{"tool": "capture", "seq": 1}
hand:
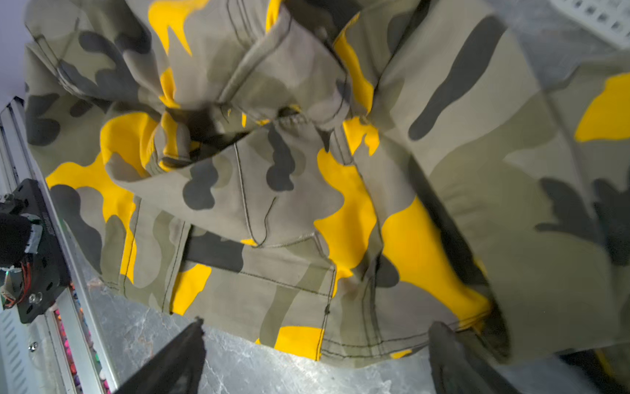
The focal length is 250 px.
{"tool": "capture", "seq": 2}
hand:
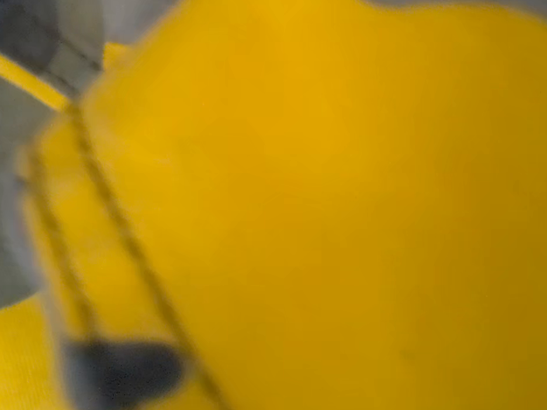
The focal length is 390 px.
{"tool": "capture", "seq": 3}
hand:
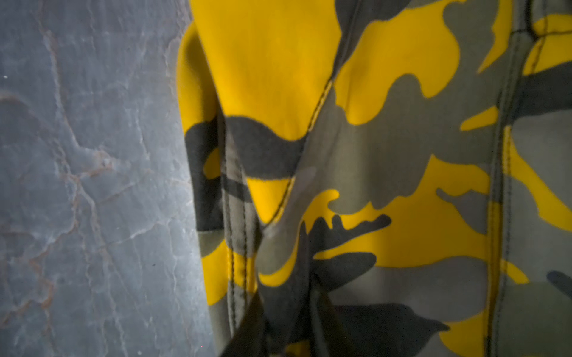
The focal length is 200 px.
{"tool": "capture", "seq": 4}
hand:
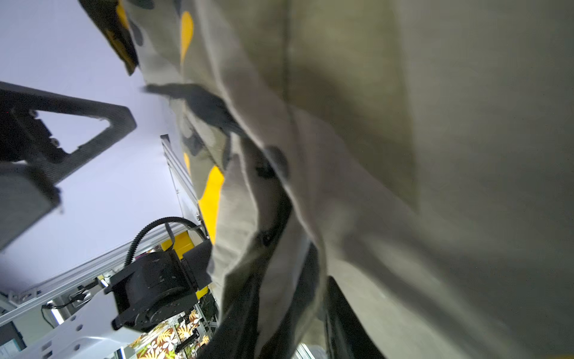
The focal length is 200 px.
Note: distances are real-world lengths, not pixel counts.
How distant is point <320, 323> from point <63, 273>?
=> 74.3 centimeters.
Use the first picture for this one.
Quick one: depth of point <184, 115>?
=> 22.0 centimeters.
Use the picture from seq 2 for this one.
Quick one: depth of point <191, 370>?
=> 6.3 centimeters.
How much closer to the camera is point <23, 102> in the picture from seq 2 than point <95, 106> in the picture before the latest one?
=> 2.0 centimeters.
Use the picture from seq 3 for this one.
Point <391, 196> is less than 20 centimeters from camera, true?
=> Yes.
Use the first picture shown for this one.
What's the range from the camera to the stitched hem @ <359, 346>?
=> 16.9 centimeters.
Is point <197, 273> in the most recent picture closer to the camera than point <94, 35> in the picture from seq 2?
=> No.
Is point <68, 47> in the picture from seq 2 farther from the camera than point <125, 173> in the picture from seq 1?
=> No.
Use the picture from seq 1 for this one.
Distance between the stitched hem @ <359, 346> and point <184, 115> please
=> 22.5 centimeters.
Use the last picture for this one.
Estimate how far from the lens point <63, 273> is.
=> 52.1 centimeters.
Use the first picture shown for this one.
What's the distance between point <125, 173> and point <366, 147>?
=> 18.9 centimeters.
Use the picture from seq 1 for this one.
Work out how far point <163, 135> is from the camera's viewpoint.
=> 19.0 centimeters.
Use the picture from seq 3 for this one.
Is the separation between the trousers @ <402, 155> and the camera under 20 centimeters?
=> Yes.
